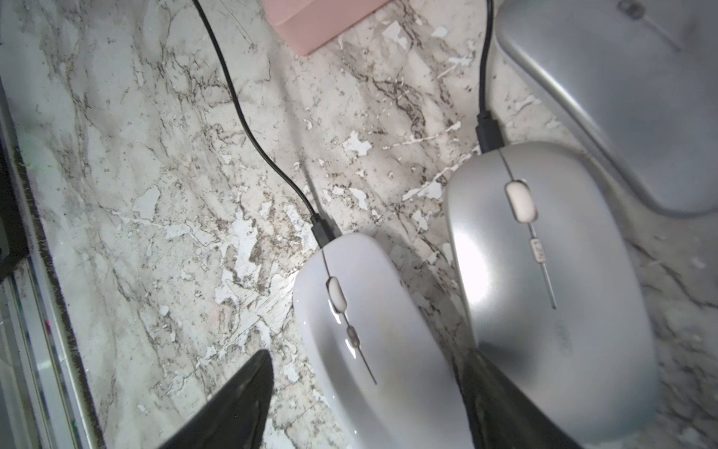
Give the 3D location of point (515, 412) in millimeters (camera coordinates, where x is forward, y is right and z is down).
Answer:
(67, 42, 47)

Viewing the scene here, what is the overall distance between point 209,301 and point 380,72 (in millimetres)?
170

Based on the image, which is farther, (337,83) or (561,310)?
(337,83)

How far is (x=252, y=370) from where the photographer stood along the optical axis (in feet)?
0.271

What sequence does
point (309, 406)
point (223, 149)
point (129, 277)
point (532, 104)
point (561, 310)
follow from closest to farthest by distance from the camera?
point (561, 310) < point (532, 104) < point (309, 406) < point (223, 149) < point (129, 277)

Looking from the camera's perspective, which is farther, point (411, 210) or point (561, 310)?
point (411, 210)

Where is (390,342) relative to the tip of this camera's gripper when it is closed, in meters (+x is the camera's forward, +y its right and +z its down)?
(0.004, 0.011, -0.006)

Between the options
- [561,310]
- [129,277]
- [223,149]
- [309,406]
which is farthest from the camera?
[129,277]

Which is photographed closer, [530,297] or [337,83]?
[530,297]

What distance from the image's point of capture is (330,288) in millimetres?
106

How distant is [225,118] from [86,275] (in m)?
0.175

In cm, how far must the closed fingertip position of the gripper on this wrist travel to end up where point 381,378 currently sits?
0.9

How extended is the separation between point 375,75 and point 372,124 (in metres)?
0.026

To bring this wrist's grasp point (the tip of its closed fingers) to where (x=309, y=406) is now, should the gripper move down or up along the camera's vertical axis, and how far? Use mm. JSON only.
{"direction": "down", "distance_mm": 45}

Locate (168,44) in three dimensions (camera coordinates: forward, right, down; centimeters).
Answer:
(19.3, -14.8, -12.8)

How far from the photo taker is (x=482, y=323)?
99 mm

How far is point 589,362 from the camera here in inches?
3.52

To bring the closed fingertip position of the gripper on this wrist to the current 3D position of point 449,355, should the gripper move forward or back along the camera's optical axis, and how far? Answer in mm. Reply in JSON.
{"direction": "forward", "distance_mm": 26}

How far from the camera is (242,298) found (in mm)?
158

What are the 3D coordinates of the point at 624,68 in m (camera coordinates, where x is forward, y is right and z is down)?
(0.088, 0.093, -0.051)

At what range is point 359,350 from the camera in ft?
0.324

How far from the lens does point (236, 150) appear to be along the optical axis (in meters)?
0.167

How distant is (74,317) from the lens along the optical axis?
0.208 metres

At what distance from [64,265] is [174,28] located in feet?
0.682

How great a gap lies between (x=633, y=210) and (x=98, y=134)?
1.178 feet

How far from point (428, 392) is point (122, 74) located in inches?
11.96

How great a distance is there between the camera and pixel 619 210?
10.6 centimetres
